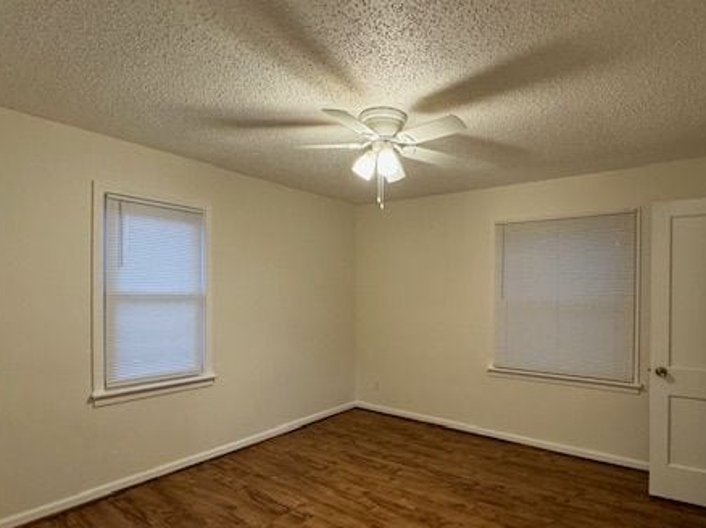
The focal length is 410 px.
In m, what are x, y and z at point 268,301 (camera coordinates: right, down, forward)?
(-0.80, 0.39, 4.12)

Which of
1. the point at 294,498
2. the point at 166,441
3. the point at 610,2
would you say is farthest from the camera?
the point at 166,441

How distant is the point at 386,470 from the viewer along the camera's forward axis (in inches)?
126

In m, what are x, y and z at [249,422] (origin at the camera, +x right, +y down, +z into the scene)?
(-0.95, 1.50, 3.87)

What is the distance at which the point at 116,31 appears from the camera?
1900 millimetres

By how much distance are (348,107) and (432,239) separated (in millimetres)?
2309

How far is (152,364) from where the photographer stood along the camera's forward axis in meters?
3.28

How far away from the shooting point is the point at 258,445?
3.85 meters

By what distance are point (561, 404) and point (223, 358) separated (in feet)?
10.00

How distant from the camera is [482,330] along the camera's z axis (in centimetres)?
402

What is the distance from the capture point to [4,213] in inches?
106

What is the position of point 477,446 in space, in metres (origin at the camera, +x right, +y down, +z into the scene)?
(1.18, 1.72, 3.66)

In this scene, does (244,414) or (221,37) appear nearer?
(221,37)

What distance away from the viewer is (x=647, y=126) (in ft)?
8.31

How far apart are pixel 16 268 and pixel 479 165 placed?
3.26 m

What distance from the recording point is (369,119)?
2362 mm

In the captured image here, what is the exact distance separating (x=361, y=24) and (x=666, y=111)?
189cm

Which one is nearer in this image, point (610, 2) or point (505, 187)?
point (610, 2)

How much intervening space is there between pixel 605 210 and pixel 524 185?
2.49ft

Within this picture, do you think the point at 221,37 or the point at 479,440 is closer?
the point at 221,37

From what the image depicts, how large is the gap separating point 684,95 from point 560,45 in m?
0.95

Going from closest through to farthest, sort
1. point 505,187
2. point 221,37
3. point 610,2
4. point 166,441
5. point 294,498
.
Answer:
point 610,2
point 221,37
point 294,498
point 166,441
point 505,187

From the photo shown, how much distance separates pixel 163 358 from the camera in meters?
3.35
